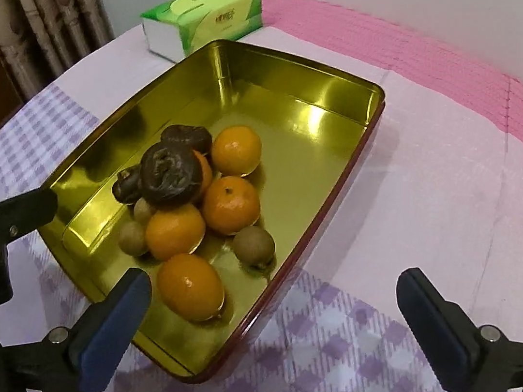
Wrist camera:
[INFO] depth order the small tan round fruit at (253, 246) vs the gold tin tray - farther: The gold tin tray.
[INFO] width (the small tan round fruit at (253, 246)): 27 millimetres.
